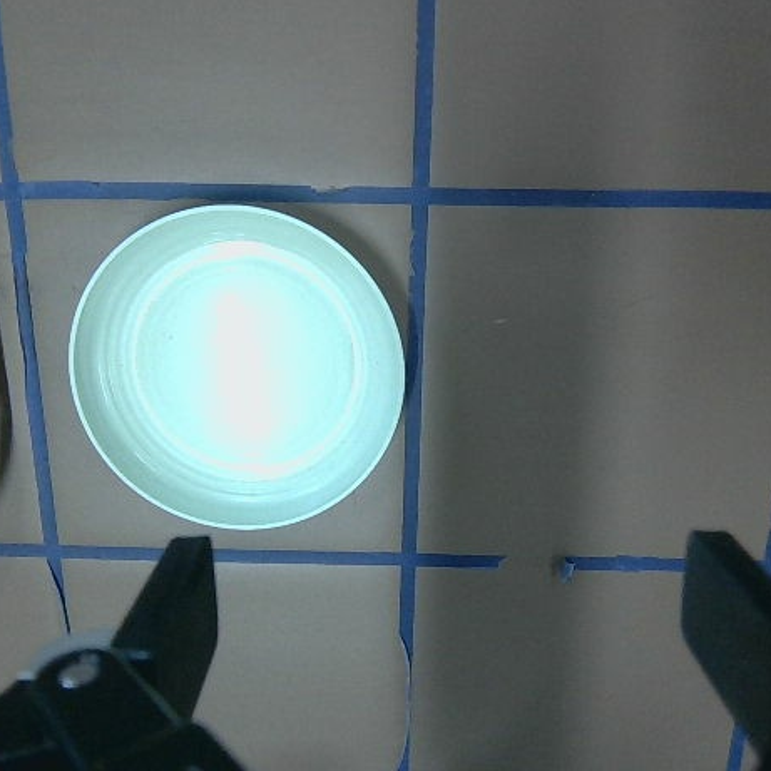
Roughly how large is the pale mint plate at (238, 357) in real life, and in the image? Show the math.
Actual size ≈ 19.6 cm
Opposite edges: (69, 367), (403, 367)
Apparent size = 403 - 69 = 334 px
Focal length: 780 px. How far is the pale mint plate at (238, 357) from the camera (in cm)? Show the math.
Distance = focal length · actual size / apparent size = 780 · 19.6 / 334 = 45.8 cm
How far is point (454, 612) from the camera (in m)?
0.530
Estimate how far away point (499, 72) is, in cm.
43.2
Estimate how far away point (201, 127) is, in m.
0.443
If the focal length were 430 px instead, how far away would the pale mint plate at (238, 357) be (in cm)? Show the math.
Distance = focal length · actual size / apparent size = 430 · 19.6 / 334 = 25.2 cm
